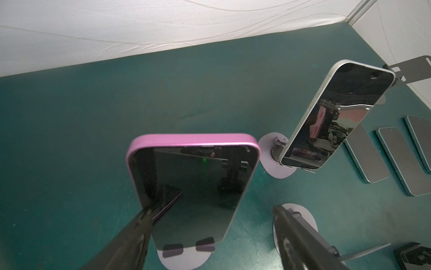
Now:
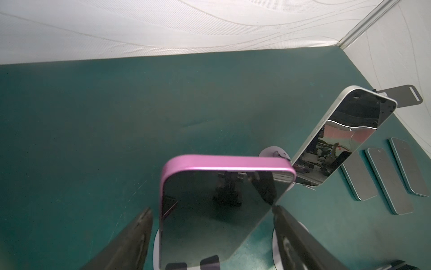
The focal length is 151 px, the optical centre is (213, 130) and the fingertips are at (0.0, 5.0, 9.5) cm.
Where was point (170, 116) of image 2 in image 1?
[167, 110]
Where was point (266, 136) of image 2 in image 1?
[266, 123]
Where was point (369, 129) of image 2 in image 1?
[365, 106]
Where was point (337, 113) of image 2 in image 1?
[328, 92]
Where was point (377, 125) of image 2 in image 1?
[374, 102]
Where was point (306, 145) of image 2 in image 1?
[303, 127]
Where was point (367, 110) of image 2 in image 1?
[361, 86]
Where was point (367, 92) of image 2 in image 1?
[359, 65]
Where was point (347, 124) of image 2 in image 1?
[340, 103]
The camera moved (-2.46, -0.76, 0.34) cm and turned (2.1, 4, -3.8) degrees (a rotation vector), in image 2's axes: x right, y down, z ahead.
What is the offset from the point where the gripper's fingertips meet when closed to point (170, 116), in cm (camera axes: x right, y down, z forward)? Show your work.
Match in image 1: (167, 110)
Lens distortion: small
With the camera's turn undone = (167, 110) rotated by (-2.1, -4, 3.8) degrees = (157, 112)
Parallax in x = 157 - 170 = -13 px
Pixels from centre = 157 - 213 = -56 px
Depth = (focal length * move right - pixels from centre * move ahead) / parallax = (151 * (-2.46) - (-56) * 0.34) / (-13) = (-371.46 - (-19.04)) / (-13) = -352.42 / (-13) = 27.1 cm
Right of the camera ~ -7.7 cm
Down from the camera ~ -2.3 cm
Offset = (right, down, depth) - fingertips = (-7.7, -2.3, 27.1) - (0.0, 5.0, 9.5) = (-7.7, -7.3, 17.6) cm
Would closing now pinch that exact spot? no
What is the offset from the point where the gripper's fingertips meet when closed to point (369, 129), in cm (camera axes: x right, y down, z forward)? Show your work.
Match in image 1: (365, 106)
Lens distortion: small
With the camera's turn undone = (365, 106) rotated by (-2.1, -4, 3.8) degrees = (346, 122)
Parallax in x = 346 - 369 = -23 px
Pixels from centre = 346 - 213 = 133 px
Depth = (focal length * move right - pixels from centre * move ahead) / parallax = (151 * (-2.46) - 133 * 0.34) / (-23) = (-371.46 - 45.22) / (-23) = -416.68 / (-23) = 18.1 cm
Right of the camera = (x - centre x) * depth / focal length = (369 - 213) * 18.1 / 151 = 18.7 cm
Down from the camera = (y - centre y) * depth / focal length = (129 - 130) * 18.1 / 151 = -0.1 cm
Offset = (right, down, depth) - fingertips = (18.7, -0.1, 18.1) - (0.0, 5.0, 9.5) = (18.7, -5.1, 8.6) cm
Would closing now pinch that exact spot? no
